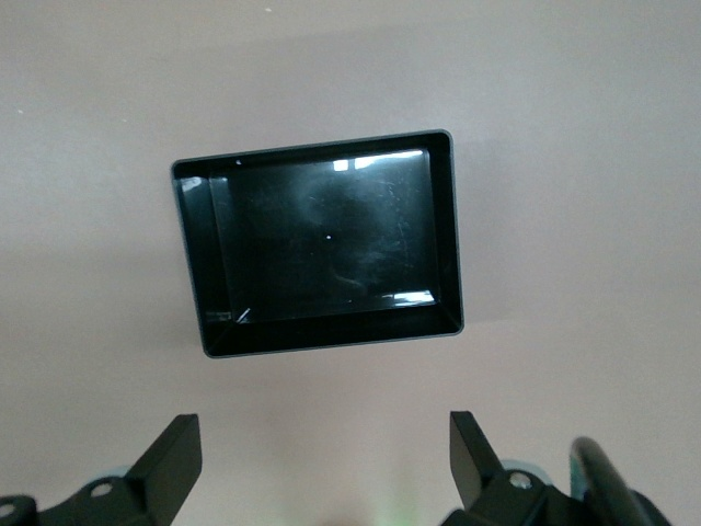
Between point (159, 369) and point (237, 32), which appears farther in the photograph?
point (159, 369)

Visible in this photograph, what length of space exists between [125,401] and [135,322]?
0.13 m

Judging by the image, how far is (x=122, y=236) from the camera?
0.60 metres

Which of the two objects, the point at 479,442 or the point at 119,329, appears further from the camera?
the point at 119,329

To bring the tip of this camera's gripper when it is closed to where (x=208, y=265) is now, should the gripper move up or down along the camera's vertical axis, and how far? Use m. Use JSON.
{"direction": "up", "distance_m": 0.058}

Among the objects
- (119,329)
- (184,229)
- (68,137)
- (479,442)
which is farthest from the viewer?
(119,329)

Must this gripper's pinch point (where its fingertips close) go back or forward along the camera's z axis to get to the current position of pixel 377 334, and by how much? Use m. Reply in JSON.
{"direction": "forward", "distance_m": 0.361}

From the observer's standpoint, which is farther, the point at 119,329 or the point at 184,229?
the point at 119,329

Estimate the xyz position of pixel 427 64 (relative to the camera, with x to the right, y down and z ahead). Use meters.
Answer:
(0.096, -0.259, 0.544)

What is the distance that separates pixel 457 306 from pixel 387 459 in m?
0.29

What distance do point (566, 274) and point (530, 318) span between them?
7.9cm

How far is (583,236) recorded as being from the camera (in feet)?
1.91

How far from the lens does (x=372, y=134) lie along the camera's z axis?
0.56 meters

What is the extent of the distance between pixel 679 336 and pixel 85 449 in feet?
3.01

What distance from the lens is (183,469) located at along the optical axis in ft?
0.44

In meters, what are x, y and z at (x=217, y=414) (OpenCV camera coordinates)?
(-0.209, 0.230, 0.648)

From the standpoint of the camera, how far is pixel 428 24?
53.5cm

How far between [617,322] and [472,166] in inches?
12.14

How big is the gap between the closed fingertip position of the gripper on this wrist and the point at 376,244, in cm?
43.7

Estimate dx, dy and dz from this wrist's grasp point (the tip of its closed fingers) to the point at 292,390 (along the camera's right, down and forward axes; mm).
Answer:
(-80, 130, 473)

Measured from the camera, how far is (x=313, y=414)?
0.64m

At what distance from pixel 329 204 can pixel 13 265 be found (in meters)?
0.47

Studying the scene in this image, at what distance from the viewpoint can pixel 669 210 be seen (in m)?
0.57

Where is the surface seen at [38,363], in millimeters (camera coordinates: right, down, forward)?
(-480, 151, 641)

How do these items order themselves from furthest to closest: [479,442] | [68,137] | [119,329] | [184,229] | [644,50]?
[119,329], [68,137], [644,50], [184,229], [479,442]

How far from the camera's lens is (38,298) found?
0.62 meters

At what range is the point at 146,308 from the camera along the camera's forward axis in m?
0.62
